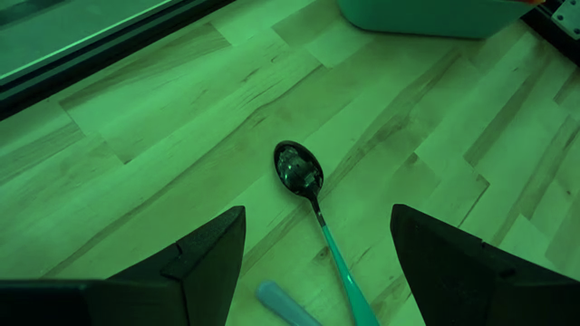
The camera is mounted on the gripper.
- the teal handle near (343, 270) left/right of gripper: right
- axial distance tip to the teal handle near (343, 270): 4.6 inches
